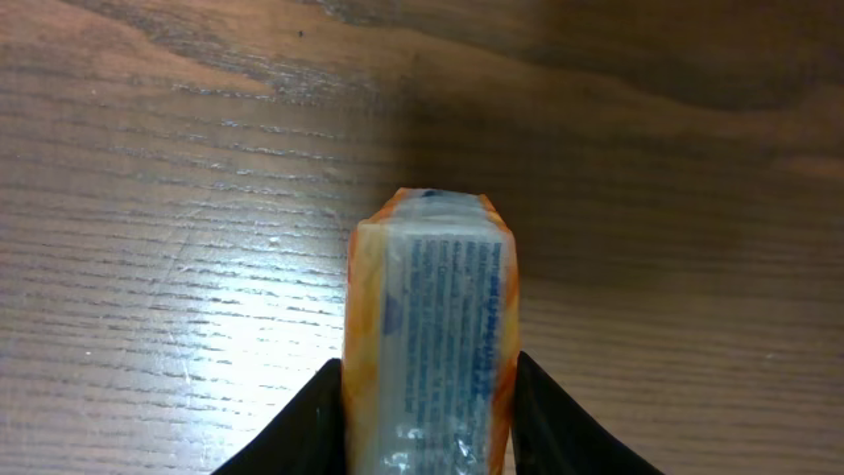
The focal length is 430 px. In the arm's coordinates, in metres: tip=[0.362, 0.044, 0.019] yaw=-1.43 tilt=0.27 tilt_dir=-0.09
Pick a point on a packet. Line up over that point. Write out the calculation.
Packet: pixel (431, 298)
Going straight down, the gripper lands at: (417, 392)
Error right in the picture ≈ 0.001 m
Error up in the picture ≈ 0.028 m
Picture right, in the arm's axes = (cos(yaw), sin(yaw)) = (cos(-1.43), sin(-1.43)) = (0.140, -0.990)
Picture up, in the arm's axes = (-sin(yaw), cos(yaw)) = (0.990, 0.140)
Move = error right × picture right + error up × picture up = 0.001 × (0.140, -0.990) + 0.028 × (0.990, 0.140) = (0.028, 0.003) m
Goal = tip + move = (0.362, 0.044) + (0.028, 0.003) = (0.390, 0.047) m
Length of the move = √(0.028² + 0.003²) = 0.028 m
Lined up before the move (within 0.02 m)? 0.028 ≥ 0.02, so no
